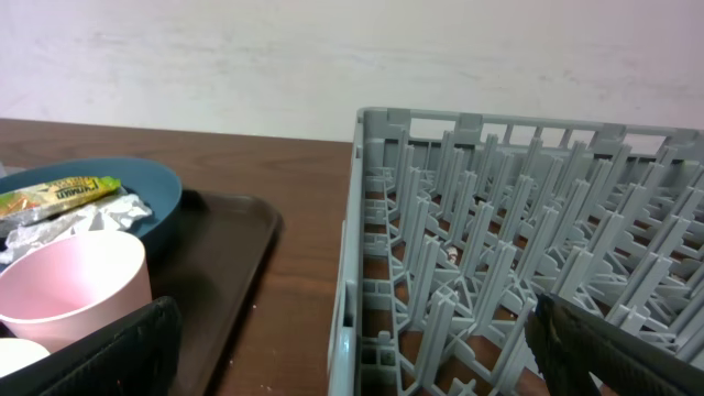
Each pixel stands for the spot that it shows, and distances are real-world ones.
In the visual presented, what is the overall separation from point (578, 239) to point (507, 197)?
0.09 metres

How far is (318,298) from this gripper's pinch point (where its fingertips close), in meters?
0.23

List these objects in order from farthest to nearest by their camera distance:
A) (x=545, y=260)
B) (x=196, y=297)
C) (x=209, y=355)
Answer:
(x=545, y=260) → (x=196, y=297) → (x=209, y=355)

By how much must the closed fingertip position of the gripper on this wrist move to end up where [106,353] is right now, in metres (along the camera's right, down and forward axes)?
(-0.046, -0.005, -0.027)

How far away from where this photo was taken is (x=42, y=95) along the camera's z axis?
0.59 m

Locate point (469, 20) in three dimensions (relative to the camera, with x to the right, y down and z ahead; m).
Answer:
(0.169, -0.248, 0.499)

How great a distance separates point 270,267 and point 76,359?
0.951 ft

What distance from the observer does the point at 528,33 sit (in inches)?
19.79

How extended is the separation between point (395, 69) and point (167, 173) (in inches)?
13.73

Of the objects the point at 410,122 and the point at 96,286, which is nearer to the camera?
the point at 96,286

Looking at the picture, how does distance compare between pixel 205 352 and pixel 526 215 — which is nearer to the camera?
pixel 205 352

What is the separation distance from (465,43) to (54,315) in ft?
1.79

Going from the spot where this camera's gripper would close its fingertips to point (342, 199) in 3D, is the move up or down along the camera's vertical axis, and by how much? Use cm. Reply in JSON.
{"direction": "up", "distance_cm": 3.1}

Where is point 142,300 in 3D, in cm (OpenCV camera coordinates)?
(-13.0, 6.6, 22.4)

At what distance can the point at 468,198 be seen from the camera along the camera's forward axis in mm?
344

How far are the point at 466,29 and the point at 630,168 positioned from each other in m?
0.29

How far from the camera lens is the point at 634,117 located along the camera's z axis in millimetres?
552

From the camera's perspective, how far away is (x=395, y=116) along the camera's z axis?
1.552ft

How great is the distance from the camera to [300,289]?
12.79 inches

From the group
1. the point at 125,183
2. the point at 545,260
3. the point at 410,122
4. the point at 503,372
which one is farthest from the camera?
the point at 410,122

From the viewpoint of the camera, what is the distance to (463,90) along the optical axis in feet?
1.80

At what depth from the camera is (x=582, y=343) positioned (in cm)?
7.5

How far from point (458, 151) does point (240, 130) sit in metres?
0.38

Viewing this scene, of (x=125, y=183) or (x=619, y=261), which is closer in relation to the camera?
(x=619, y=261)

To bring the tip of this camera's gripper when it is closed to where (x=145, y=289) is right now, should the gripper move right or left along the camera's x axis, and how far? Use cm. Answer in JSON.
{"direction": "left", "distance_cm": 13.0}

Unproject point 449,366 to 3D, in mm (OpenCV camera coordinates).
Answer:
(73, 124, 259)

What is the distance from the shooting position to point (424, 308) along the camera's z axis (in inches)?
10.78
